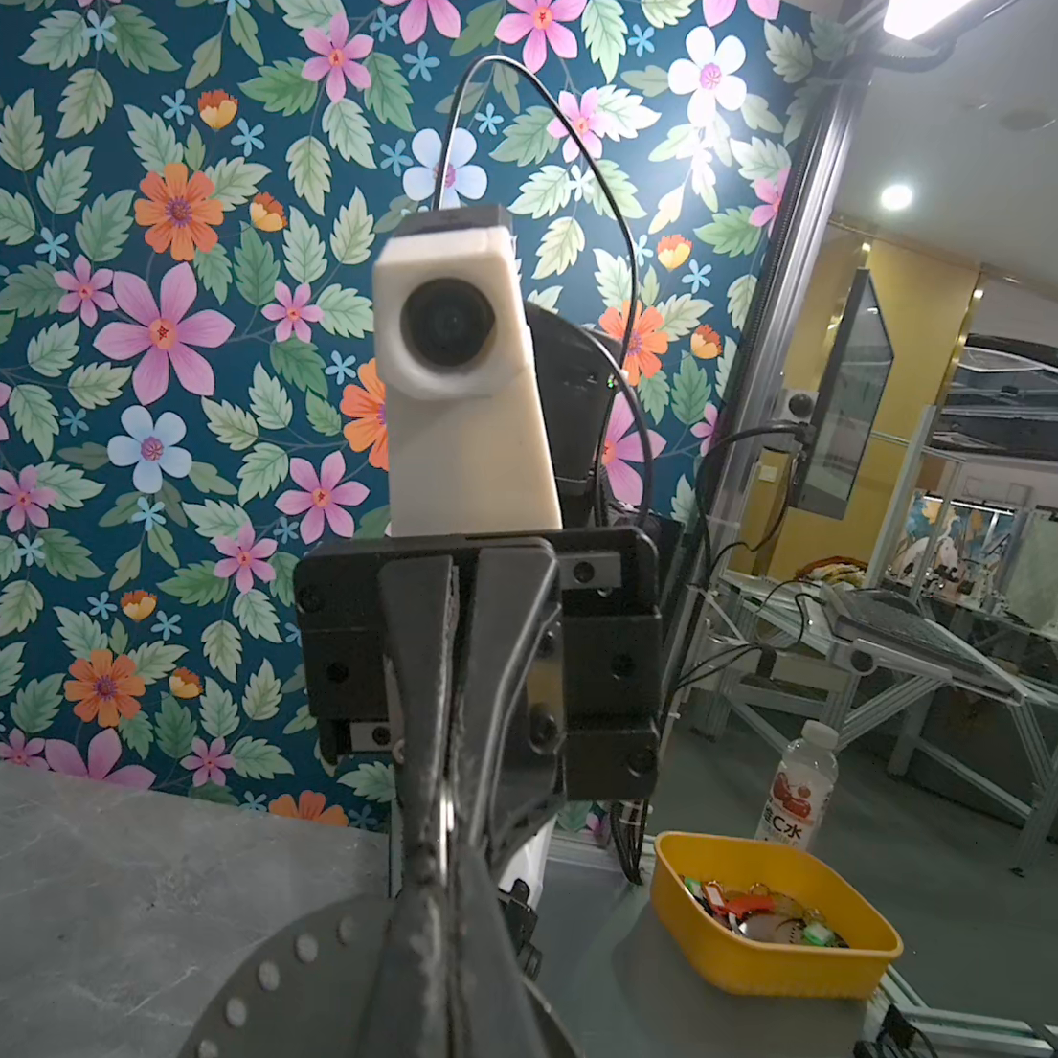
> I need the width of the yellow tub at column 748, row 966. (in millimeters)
259 millimeters
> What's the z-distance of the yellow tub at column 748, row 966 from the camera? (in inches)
24.5 inches
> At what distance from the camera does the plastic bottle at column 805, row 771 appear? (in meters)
0.839 meters
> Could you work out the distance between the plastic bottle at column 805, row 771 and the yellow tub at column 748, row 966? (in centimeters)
29.5 centimeters
